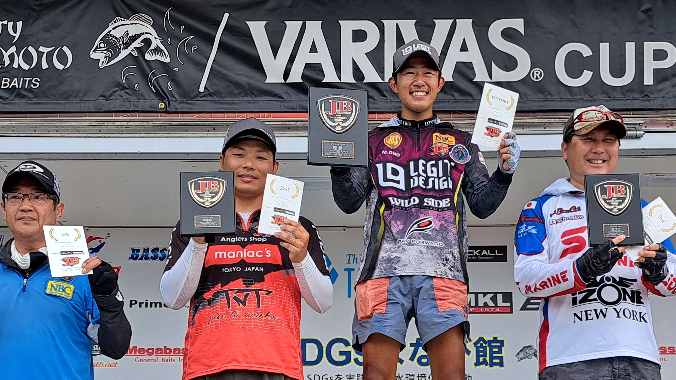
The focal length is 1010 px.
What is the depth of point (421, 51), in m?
3.529
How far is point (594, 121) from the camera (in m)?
3.393
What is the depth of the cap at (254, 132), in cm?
348.4
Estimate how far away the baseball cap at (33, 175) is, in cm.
349.6
